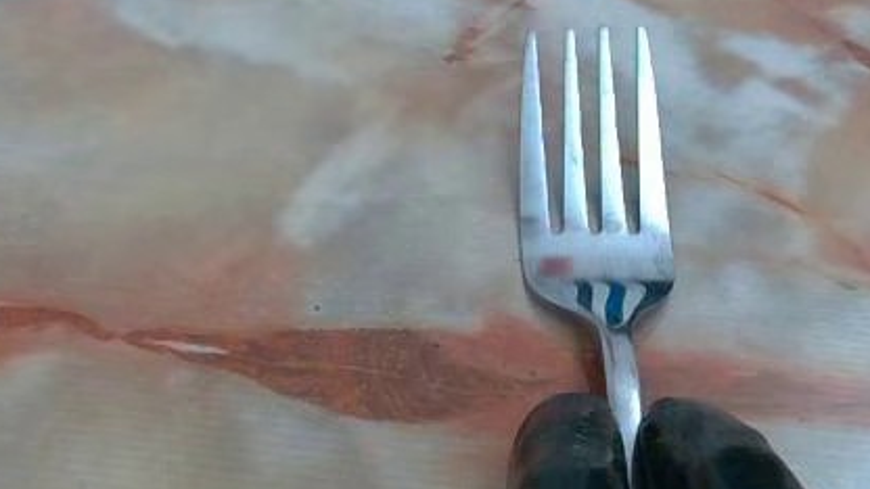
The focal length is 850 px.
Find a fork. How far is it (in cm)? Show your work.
Position in the image: (607, 274)
Opposite edges: (522, 255), (670, 246)
Size in pixels = √((670 - 522)² + (255 - 246)²) = 148 px
Actual size ≈ 2.3 cm
Depth = focal length × actual size / size in pixels = 850 × 2.3 / 148 = 13.2 cm
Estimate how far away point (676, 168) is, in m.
0.145
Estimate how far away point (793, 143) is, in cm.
15.2
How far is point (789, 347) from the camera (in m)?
0.122
